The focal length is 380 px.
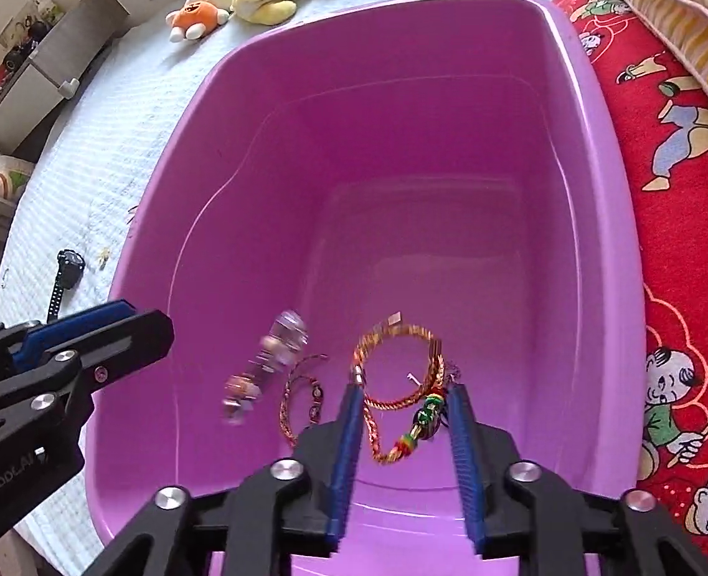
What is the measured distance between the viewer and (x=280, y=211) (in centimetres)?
33.1

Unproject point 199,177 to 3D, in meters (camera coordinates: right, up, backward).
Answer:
(-0.111, 0.078, -0.248)

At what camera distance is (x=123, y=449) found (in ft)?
0.60

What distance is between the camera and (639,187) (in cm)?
11.8

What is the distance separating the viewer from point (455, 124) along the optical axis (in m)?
0.28

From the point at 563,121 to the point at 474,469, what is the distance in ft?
0.56

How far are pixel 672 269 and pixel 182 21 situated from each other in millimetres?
916

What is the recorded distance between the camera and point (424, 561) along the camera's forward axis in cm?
18.4

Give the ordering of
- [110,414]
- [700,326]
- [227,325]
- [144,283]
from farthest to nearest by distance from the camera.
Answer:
[227,325] → [144,283] → [110,414] → [700,326]

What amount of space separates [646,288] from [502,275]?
200mm

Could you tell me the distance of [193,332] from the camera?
0.25 m

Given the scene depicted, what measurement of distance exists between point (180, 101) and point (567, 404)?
0.71 meters

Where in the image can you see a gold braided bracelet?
[397, 366]

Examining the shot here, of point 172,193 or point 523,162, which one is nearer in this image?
point 172,193

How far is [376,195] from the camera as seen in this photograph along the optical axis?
37.5 centimetres

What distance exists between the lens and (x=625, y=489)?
81mm

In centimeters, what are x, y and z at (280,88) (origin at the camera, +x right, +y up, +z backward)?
(-6.4, 16.1, -27.8)

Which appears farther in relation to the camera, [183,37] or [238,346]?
[183,37]
